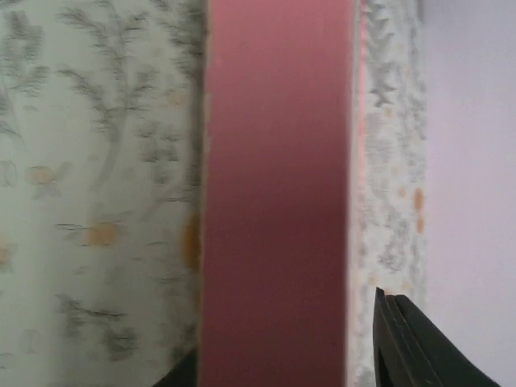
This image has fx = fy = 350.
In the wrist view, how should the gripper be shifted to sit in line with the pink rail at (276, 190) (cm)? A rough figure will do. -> left 1 and up 5
